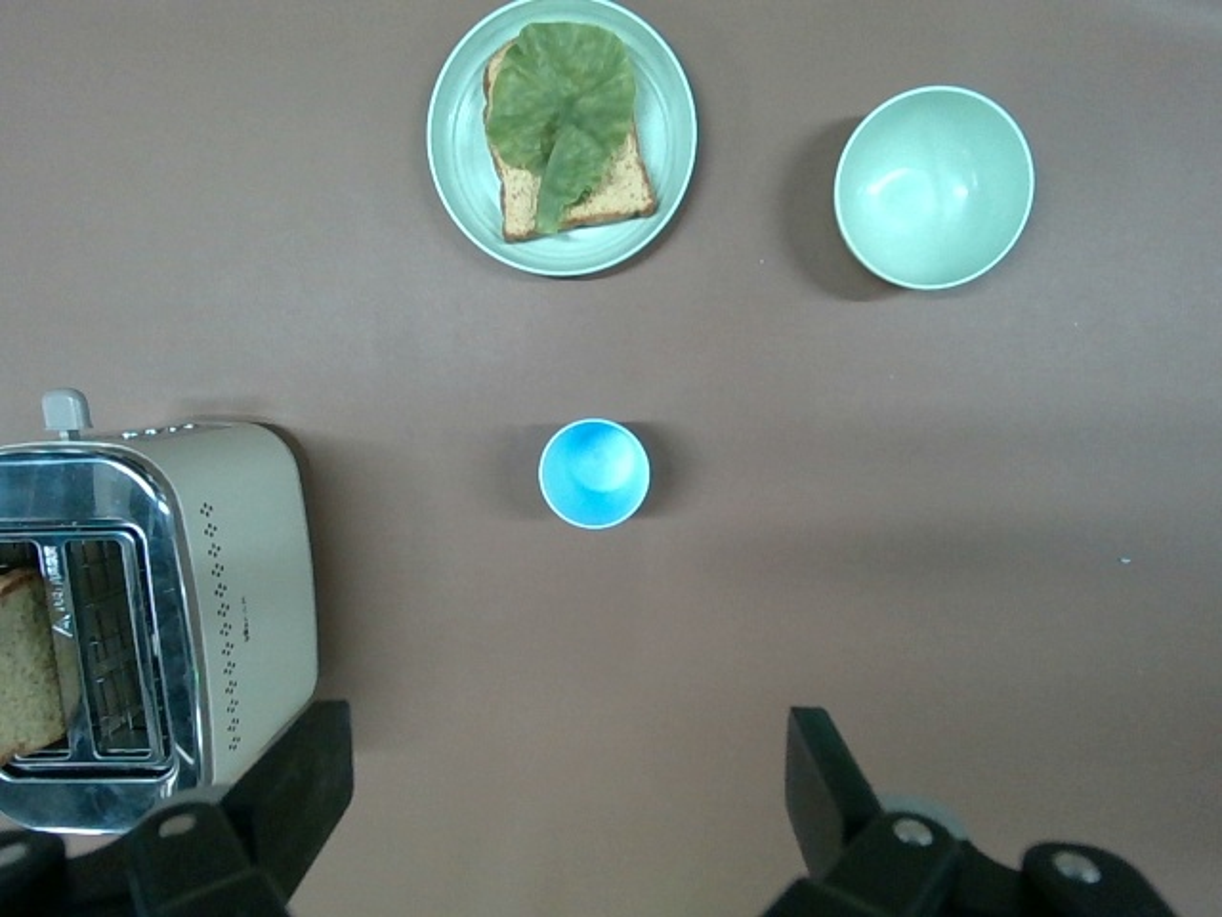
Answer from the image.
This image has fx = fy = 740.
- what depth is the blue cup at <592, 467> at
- Roughly 0.584 m.
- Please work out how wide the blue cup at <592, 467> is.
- Roughly 0.081 m.
